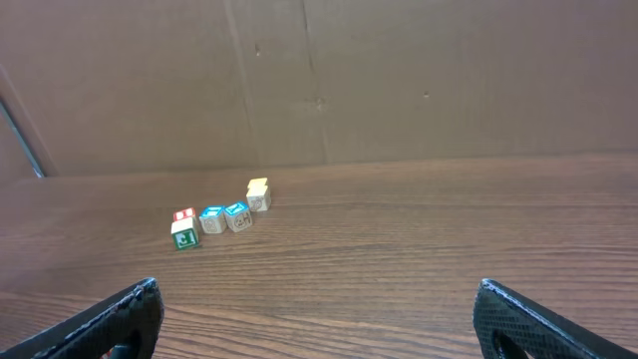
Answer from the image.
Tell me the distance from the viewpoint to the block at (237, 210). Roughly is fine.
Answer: about 47 cm
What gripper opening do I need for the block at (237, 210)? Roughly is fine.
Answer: about 4 cm
